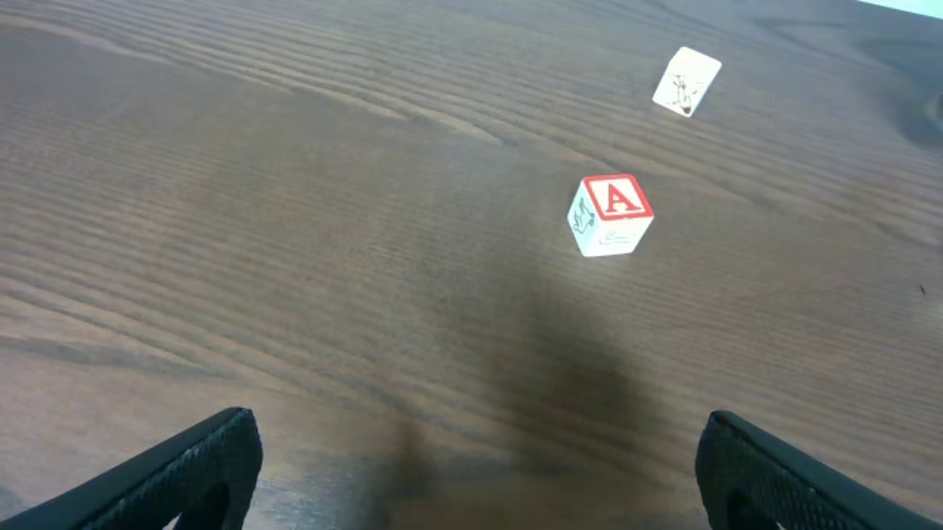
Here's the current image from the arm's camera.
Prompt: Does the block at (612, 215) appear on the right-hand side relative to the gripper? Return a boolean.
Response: true

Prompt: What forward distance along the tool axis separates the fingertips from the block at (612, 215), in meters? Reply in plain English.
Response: The remaining forward travel before the fingers are even with the block at (612, 215) is 0.148 m.

